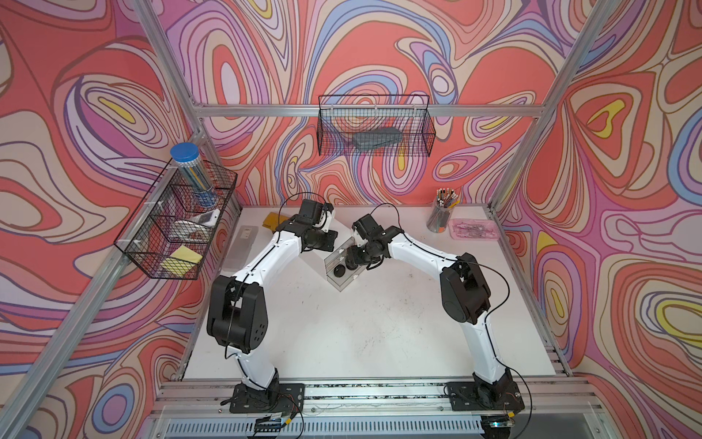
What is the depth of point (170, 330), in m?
0.81
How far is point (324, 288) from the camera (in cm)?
96.7
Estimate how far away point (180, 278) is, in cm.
69.3
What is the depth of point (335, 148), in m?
1.05
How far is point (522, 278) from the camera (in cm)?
104.4
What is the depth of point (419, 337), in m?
0.87
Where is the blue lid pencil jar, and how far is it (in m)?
(187, 156), 0.711 m
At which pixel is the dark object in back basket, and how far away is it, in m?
(385, 135), 0.892 m
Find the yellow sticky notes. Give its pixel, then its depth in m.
(182, 260), 0.637 m
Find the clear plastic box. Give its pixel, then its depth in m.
(247, 234), 1.090 m
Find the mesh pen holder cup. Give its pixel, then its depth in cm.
(439, 218), 108.4 cm
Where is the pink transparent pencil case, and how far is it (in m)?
(460, 229), 1.133 m
